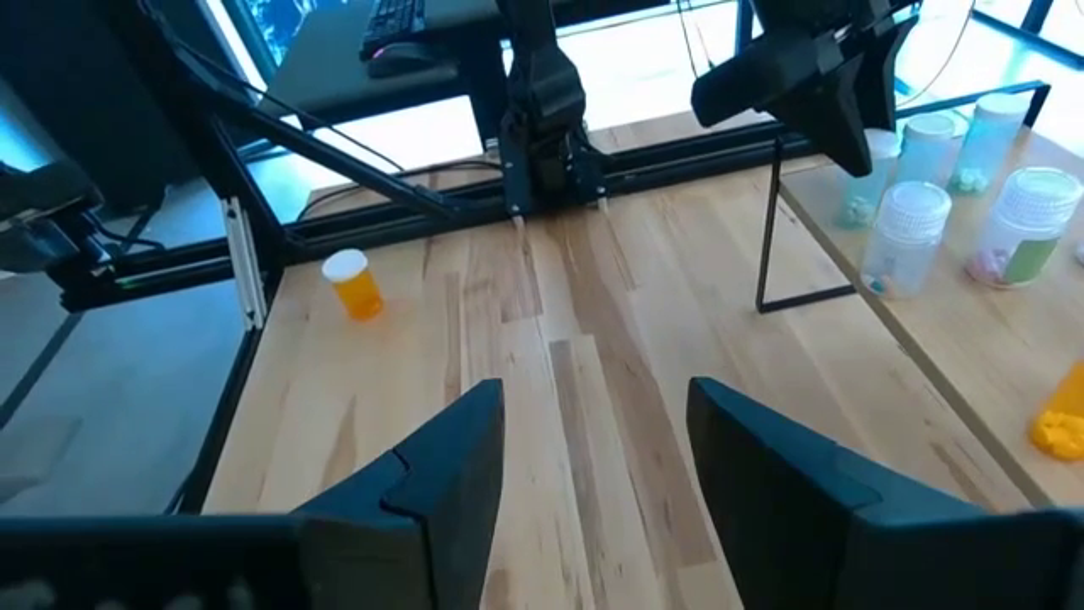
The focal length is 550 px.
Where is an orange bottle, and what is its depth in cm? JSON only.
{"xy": [348, 271], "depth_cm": 55.8}
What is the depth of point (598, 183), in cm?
67.0
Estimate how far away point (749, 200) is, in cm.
64.2
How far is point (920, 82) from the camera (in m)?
2.33
